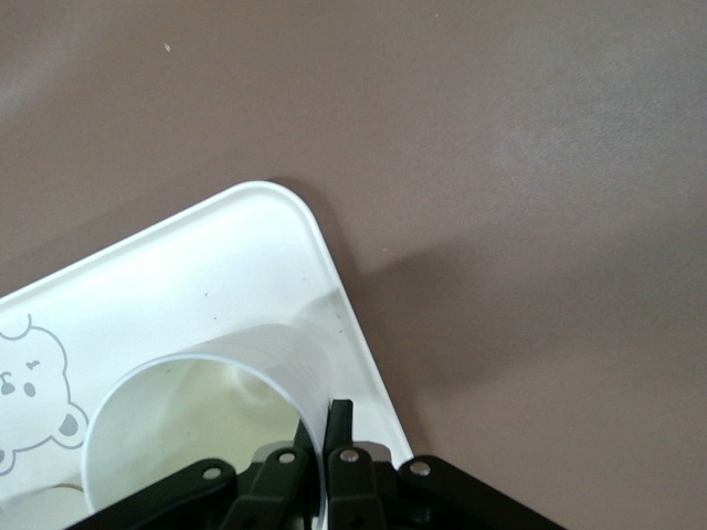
Does the spot at (466, 205) appear closer to the camera than the spot at (186, 380) in this picture?
No
How far from the camera would you say the spot at (398, 107) is? (in centimeters)
Around 21.7 centimetres
From the camera's point of view, which is nearer: the spot at (434, 433) or the spot at (173, 362)?
The spot at (173, 362)
Can you estimate how far the spot at (186, 380) is from the spot at (466, 205)? (in centimeters)
Around 15.5 centimetres
Find the depth of the spot at (217, 35). (in centimeters)
Around 22.9 centimetres
In this picture, how far from the camera is the spot at (498, 320)? (in centimeters)
Around 22.0 centimetres
